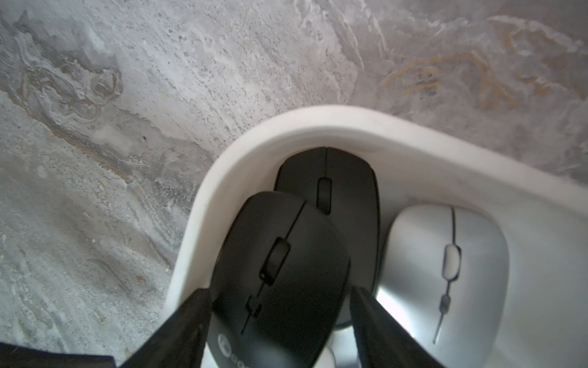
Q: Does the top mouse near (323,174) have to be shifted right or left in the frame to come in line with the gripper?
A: left
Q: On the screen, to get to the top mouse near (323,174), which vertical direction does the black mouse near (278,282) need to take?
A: up
